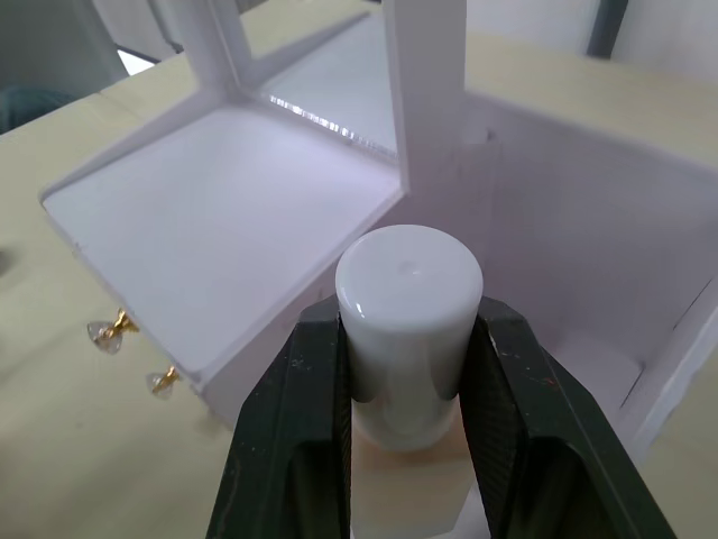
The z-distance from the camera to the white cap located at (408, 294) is 0.074 m.
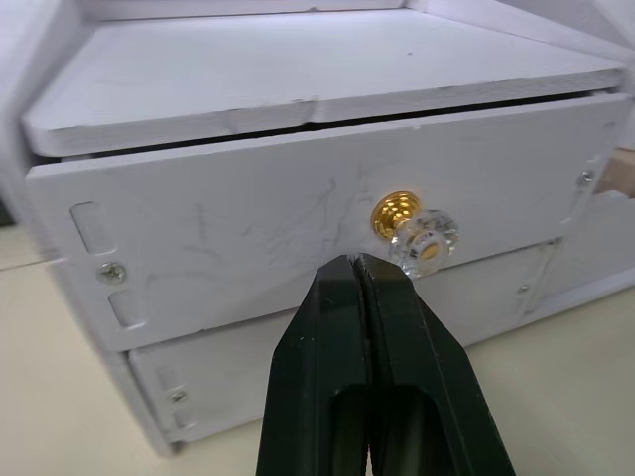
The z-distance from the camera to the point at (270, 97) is 0.078 m.
